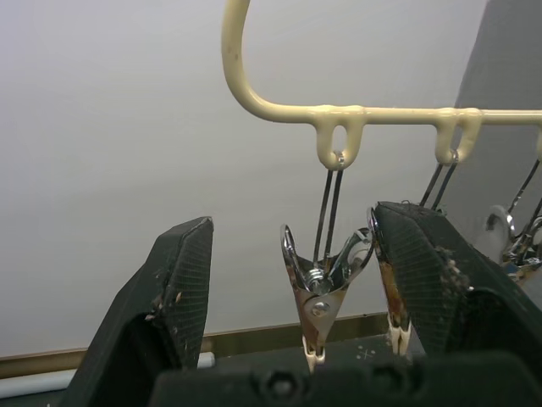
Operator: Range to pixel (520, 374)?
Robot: Approx. 50mm.
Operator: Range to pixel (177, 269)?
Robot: Approx. 72mm.
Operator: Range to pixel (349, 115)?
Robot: Approx. 130mm.
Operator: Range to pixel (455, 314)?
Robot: Approx. 66mm.
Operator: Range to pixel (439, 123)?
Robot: Approx. 139mm.
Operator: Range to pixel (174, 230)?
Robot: Approx. 90mm.
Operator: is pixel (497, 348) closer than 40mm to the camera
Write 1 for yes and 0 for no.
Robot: 0
